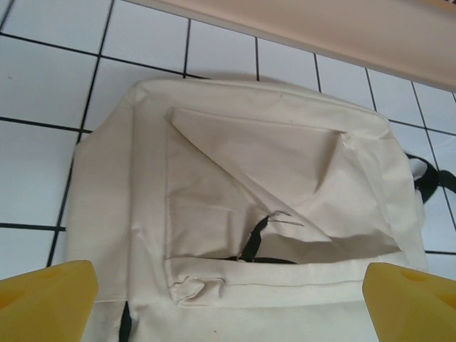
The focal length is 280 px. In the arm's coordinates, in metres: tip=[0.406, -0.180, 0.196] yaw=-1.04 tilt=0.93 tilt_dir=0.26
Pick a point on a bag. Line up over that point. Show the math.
Bag: pixel (235, 206)
Going straight down, the gripper lands at: (170, 287)
Error right in the image ≈ 0.048 m
Error up in the image ≈ 0.064 m
Image right, in the arm's axes = (cos(yaw), sin(yaw)) = (cos(-1.04), sin(-1.04)) = (0.506, -0.862)
Image up, in the arm's axes = (-sin(yaw), cos(yaw)) = (0.862, 0.506)
Move = error right × image right + error up × image up = 0.048 × (0.506, -0.862) + 0.064 × (0.862, 0.506) = (0.079, -0.009) m
Goal = tip + move = (0.406, -0.180) + (0.079, -0.009) = (0.485, -0.189) m
Distance to move = √(0.079² + (-0.009)²) = 0.080 m
Lined up to begin with (within 0.02 m)? 0.080 ≥ 0.02, so no
